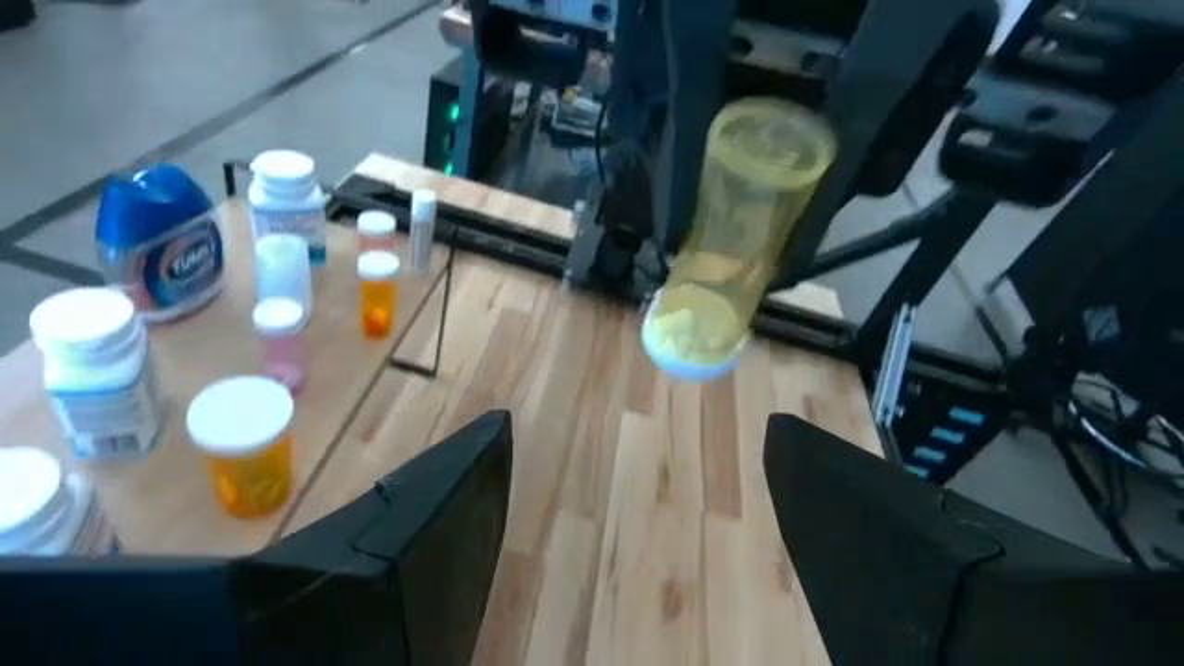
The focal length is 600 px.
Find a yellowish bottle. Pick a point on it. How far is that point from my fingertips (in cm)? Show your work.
Where the fingertips would meet: pixel (651, 443), depth ≈ 11.0 cm
Yellowish bottle: pixel (770, 141), depth ≈ 13.3 cm
Forward = object depth - fingertip depth = 13.3 - 11.0 = 2.3 cm
Right of the fingertips ≈ 2.9 cm
Down from the fingertips ≈ -6.3 cm
Distance = √(forward² + right² + down²) = √(2.3² + 2.9² + (-6.3)²) = 7.3 cm
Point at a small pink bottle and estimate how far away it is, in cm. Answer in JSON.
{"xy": [278, 315], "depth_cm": 34.9}
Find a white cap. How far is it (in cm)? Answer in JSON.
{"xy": [245, 407], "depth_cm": 29.1}
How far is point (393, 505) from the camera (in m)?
0.069
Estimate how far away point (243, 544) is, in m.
0.307
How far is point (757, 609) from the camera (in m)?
0.519
